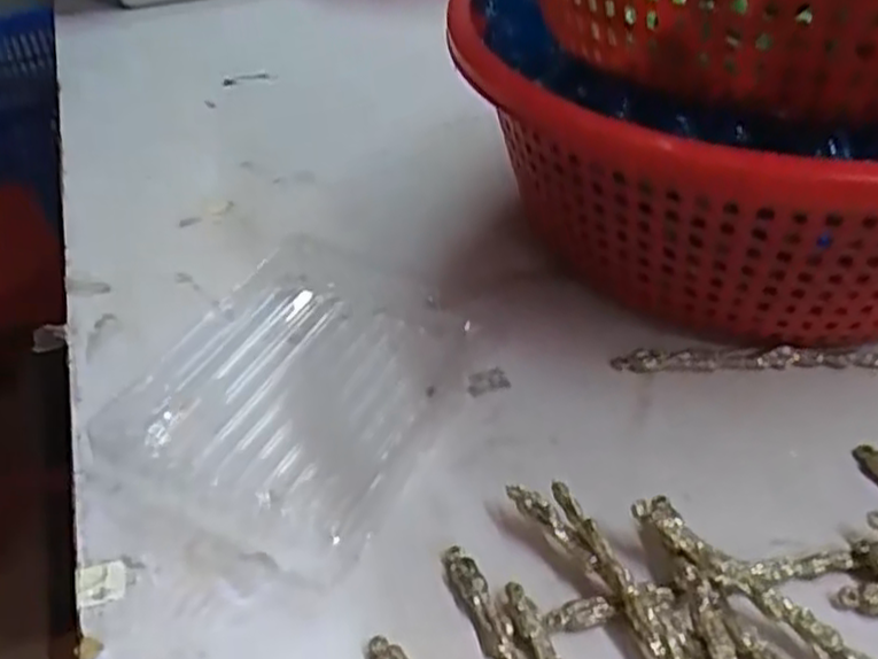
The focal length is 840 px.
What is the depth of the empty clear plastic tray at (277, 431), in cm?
44.0
